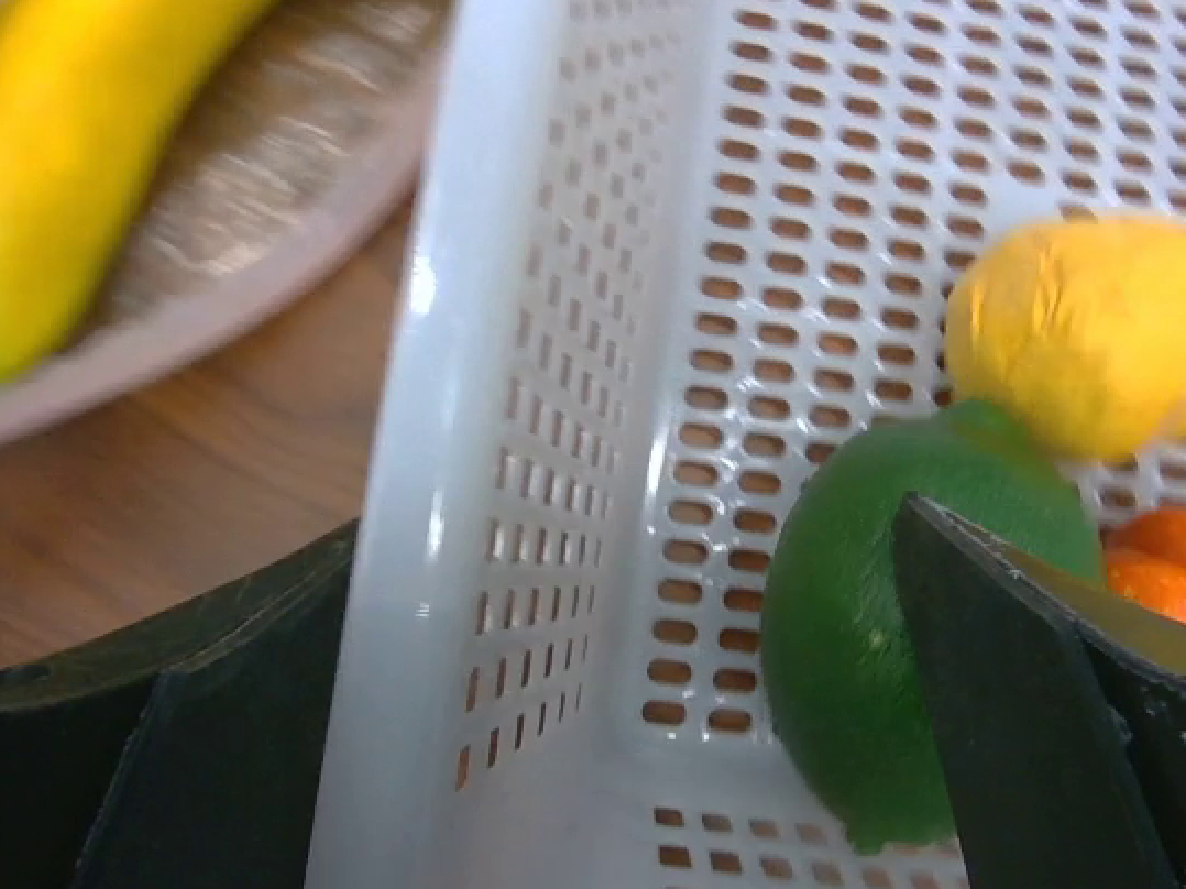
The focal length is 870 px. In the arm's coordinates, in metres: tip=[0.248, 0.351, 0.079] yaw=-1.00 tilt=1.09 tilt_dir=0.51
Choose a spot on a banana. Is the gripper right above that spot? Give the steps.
Banana: pixel (73, 82)
Where the gripper would land: (635, 539)
Offset right in the picture ≈ -0.127 m
Offset up in the picture ≈ 0.097 m
Picture right, in the arm's axes = (cos(yaw), sin(yaw)) = (cos(-1.00), sin(-1.00)) = (0.540, -0.841)
Picture up, in the arm's axes = (-sin(yaw), cos(yaw)) = (0.841, 0.540)
Move = offset right * picture right + offset up * picture up = -0.127 * (0.540, -0.841) + 0.097 * (0.841, 0.540) = (0.013, 0.159) m
New position = tip + move = (0.248, 0.351) + (0.013, 0.159) = (0.261, 0.510) m
Length of the move = sqrt(0.013^2 + 0.159^2) = 0.160 m
Lined up (within 0.02 m)? 0.160 >= 0.02, so no
